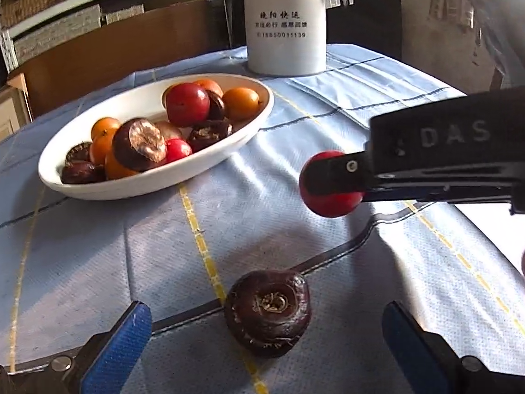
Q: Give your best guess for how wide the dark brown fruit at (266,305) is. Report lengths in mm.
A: Around 41 millimetres
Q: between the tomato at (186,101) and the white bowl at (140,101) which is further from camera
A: The white bowl
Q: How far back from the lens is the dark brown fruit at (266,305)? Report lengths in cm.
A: Around 13.0 centimetres
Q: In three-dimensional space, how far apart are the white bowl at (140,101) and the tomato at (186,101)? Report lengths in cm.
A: Around 17.5 centimetres
